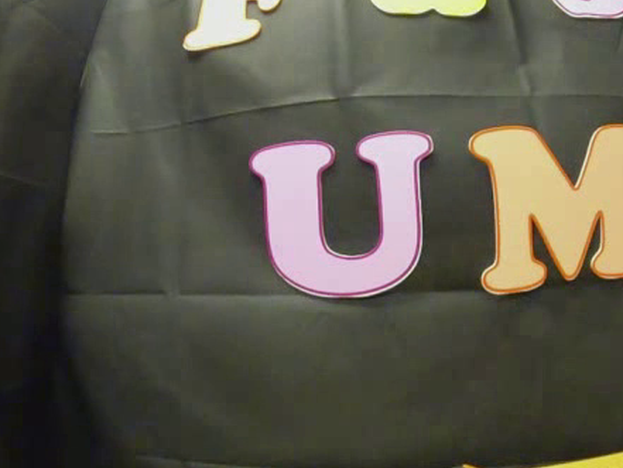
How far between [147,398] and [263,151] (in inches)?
21.66

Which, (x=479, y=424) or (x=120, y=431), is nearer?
(x=479, y=424)

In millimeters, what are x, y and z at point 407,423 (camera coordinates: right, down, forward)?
(152, 345, 647)

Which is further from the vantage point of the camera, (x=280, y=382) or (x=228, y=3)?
(x=228, y=3)

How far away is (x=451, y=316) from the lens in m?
0.65

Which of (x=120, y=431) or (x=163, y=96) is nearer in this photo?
(x=120, y=431)

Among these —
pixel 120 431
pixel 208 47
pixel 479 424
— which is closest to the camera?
pixel 479 424

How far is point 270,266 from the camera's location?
2.421ft

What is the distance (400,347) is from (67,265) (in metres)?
0.66

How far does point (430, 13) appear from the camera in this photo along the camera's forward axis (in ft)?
2.44

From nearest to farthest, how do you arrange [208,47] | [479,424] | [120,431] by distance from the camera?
[479,424] < [120,431] < [208,47]

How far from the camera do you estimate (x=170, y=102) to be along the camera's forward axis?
861 millimetres

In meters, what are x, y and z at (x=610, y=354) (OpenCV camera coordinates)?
(0.487, 0.216, 0.586)

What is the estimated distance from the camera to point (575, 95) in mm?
647

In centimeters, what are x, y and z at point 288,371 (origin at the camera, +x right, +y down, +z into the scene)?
(-3.9, 25.2, 69.4)

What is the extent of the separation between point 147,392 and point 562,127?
35.49 inches

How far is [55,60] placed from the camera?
0.77 meters

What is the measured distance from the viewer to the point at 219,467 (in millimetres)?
687

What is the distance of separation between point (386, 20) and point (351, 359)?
70.2 centimetres

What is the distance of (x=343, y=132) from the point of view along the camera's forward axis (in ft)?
2.45

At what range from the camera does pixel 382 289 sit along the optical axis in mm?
684

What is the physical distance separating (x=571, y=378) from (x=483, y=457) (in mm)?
209

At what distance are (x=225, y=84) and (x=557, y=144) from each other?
24.57 inches
